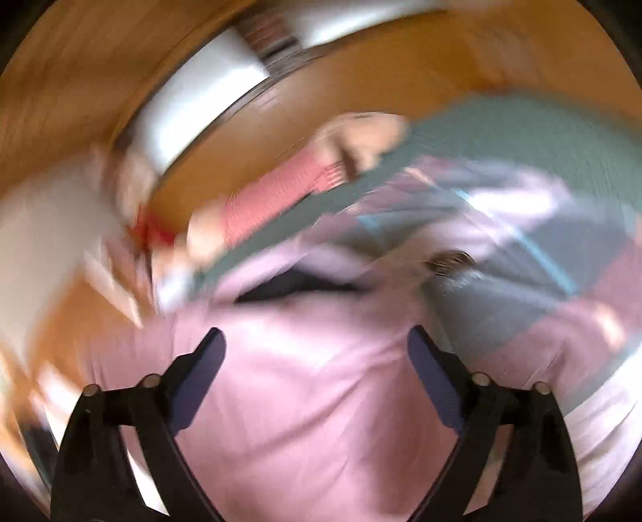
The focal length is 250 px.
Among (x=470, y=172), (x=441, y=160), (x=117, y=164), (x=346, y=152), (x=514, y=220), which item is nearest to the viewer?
(x=514, y=220)

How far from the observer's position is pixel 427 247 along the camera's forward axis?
41.5cm

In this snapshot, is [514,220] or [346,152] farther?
[346,152]

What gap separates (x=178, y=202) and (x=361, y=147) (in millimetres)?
1092

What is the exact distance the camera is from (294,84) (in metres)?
0.968

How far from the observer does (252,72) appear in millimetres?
965

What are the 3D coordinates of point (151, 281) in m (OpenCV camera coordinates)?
(-0.849, 0.095, 1.054)

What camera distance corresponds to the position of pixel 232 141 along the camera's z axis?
3.633ft

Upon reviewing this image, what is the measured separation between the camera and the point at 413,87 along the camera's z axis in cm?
97.3

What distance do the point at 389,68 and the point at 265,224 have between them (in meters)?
1.004

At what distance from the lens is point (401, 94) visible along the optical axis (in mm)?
1001

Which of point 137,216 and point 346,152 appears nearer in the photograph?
point 346,152

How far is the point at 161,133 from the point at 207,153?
0.381 m

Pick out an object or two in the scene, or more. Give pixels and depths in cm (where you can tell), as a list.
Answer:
- striped doll (273, 201): 101.1 cm
- pink garment (305, 402)
- quilt (542, 257)
- wooden cupboards (361, 80): 96.4 cm

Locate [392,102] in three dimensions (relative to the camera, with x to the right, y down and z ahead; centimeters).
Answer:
(37.7, -81.6, 102.5)

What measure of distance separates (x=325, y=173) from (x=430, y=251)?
2.062 ft

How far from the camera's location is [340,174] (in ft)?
2.861

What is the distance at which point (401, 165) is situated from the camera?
28.16 inches
